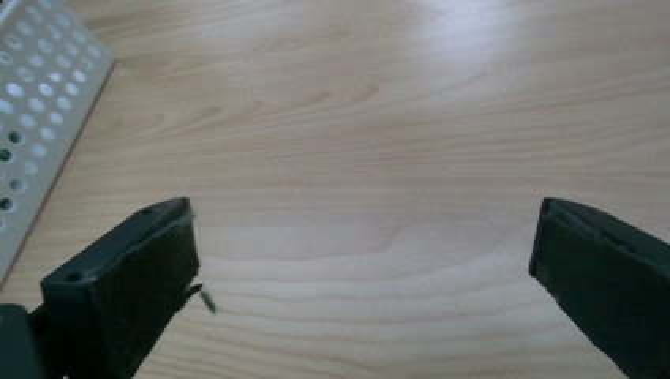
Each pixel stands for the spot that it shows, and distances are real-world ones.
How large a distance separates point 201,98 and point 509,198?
22.2 cm

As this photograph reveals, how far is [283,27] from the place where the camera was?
10.80 inches

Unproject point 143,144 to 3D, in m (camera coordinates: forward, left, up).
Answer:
(0.256, 0.143, 0.033)

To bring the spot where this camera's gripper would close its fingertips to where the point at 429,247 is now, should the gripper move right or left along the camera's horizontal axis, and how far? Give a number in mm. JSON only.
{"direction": "right", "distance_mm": 37}

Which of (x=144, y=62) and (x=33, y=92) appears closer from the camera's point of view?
(x=33, y=92)

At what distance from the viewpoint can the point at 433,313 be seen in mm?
151

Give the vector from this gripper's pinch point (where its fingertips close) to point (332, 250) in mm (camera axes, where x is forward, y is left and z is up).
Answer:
(65, 10, -25)

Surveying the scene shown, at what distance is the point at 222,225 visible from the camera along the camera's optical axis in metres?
0.203

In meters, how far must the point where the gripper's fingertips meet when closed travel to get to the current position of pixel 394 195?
0.074

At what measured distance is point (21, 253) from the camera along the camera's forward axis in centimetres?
23.9

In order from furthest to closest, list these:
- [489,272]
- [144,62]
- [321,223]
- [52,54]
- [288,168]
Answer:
[144,62] > [52,54] > [288,168] > [321,223] > [489,272]

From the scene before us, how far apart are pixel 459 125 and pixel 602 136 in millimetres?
67

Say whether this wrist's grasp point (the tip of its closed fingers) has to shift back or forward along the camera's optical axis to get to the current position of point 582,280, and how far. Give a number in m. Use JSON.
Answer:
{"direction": "back", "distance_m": 0.040}

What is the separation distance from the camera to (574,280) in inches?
2.94

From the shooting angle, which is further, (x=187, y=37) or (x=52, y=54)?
(x=187, y=37)

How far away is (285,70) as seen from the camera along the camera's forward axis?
251mm

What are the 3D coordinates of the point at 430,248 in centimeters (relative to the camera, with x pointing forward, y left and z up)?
(16.4, -4.6, -2.9)

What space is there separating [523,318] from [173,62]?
31.2 centimetres

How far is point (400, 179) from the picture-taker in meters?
0.186

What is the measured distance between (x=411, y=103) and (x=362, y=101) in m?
0.031

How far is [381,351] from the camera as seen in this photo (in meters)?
0.150

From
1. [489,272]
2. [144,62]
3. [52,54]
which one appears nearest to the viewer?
[489,272]

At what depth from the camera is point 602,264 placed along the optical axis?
6.7 cm

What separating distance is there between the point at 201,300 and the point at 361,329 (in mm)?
88

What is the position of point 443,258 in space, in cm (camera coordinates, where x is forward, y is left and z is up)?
(16.1, -5.1, -3.2)

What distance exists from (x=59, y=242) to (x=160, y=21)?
224mm
